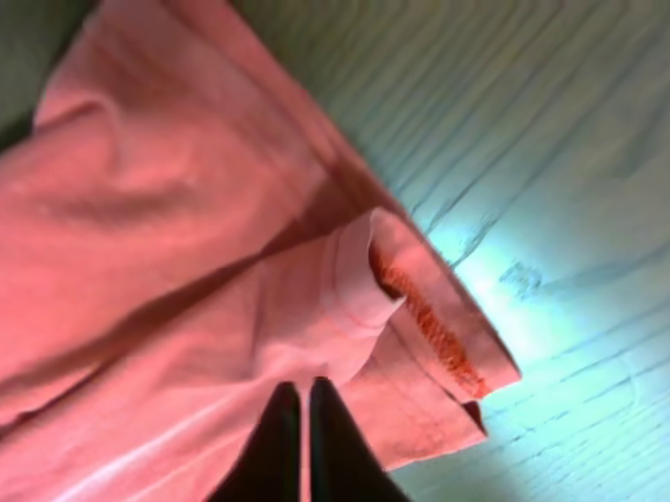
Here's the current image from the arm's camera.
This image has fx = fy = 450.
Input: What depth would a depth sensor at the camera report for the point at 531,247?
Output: Roughly 16.7 centimeters from the viewpoint.
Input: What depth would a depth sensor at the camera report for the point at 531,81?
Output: Roughly 14.1 centimeters from the viewpoint.
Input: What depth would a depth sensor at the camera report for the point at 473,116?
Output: Roughly 14.4 centimeters from the viewpoint.
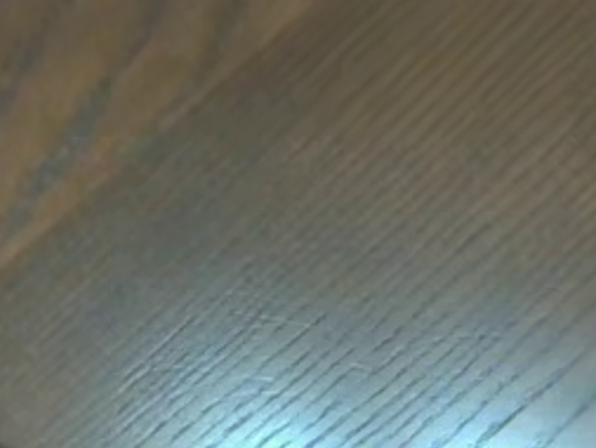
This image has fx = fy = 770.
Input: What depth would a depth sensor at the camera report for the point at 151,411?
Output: Roughly 25.4 centimeters from the viewpoint.
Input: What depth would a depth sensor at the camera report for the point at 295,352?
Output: Roughly 25.1 centimeters from the viewpoint.
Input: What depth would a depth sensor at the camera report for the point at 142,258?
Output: Roughly 24.5 centimeters from the viewpoint.
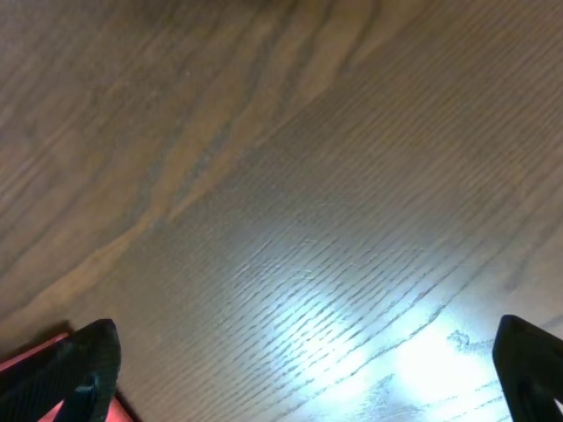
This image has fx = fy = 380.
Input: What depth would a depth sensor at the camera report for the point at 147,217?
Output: Roughly 25.8 centimeters from the viewpoint.
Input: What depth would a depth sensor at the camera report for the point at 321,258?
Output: Roughly 25.3 centimeters from the viewpoint.
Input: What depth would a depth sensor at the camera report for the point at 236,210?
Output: Roughly 25.2 centimeters from the viewpoint.
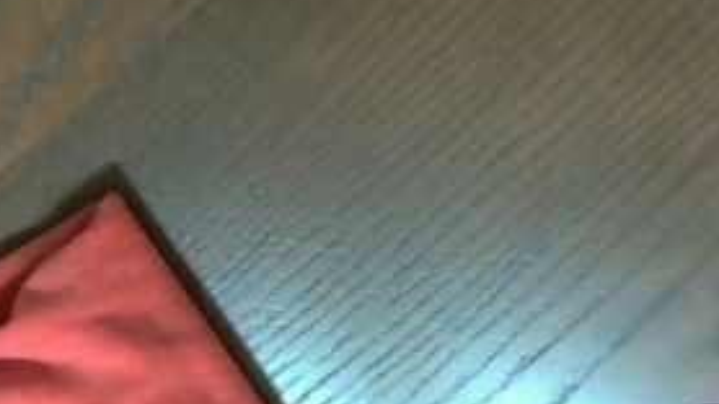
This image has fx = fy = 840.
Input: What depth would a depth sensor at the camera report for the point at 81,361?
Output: Roughly 24.6 centimeters from the viewpoint.
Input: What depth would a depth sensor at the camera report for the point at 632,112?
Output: Roughly 24.9 centimeters from the viewpoint.
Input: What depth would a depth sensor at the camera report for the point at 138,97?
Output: Roughly 23.6 centimeters from the viewpoint.
